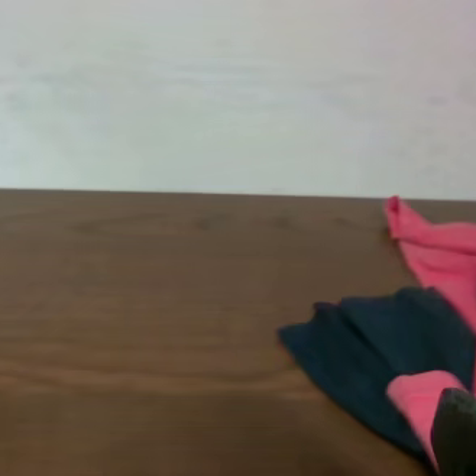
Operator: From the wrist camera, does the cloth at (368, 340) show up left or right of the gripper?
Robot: Right, judging by the image.
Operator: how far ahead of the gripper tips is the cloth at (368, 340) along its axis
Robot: It's 22.4 centimetres.
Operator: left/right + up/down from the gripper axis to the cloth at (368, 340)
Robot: It's 12.6 centimetres to the right and 13.1 centimetres down in the gripper's frame.
